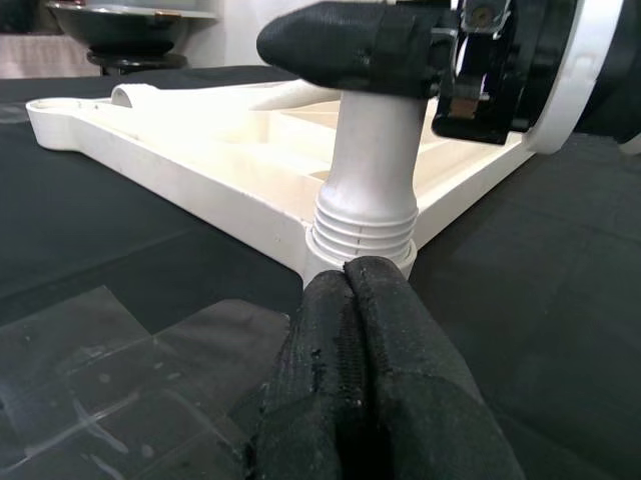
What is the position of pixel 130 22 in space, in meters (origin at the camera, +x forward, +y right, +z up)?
(0.949, -0.464, 0.525)

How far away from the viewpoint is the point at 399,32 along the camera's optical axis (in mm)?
115

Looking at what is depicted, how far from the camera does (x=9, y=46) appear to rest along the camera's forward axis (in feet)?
3.400

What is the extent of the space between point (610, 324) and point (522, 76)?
16.2cm

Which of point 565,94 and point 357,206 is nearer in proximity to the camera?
point 565,94

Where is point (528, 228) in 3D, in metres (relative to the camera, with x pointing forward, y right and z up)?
(0.303, 0.154, 0.010)

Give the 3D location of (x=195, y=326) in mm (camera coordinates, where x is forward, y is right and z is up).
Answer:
(175, -56, -37)

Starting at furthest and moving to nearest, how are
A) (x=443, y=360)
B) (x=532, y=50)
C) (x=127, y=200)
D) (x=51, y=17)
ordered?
(x=51, y=17), (x=127, y=200), (x=532, y=50), (x=443, y=360)

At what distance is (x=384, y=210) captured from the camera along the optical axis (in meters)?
0.155

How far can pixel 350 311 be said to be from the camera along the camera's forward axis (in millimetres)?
73

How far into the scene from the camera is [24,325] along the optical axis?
166mm

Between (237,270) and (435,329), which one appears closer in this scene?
(435,329)

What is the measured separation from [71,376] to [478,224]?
26.3 centimetres

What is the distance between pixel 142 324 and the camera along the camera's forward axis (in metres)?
0.173

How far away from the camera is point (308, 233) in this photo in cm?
18.2

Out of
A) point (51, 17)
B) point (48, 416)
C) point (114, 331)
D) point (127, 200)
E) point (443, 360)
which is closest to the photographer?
point (443, 360)

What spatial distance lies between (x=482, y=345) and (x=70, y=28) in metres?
1.135

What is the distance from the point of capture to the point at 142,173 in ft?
0.913

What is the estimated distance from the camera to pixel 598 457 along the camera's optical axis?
141mm

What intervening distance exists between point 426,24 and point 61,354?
173 millimetres

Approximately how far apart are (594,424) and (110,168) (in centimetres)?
33.3

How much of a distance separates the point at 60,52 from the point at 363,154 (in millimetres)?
1332

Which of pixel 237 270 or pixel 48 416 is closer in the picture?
pixel 48 416
